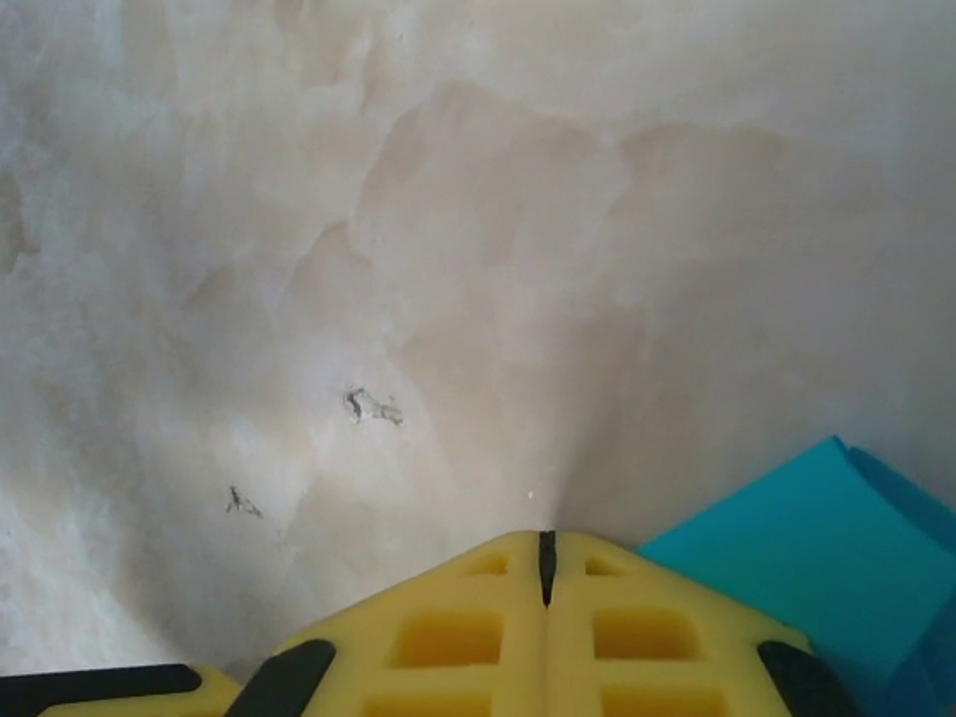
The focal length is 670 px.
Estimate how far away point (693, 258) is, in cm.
7.6
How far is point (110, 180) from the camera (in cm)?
15.6
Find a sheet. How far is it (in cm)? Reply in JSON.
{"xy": [821, 562], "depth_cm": 6.6}
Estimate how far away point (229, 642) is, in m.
0.161
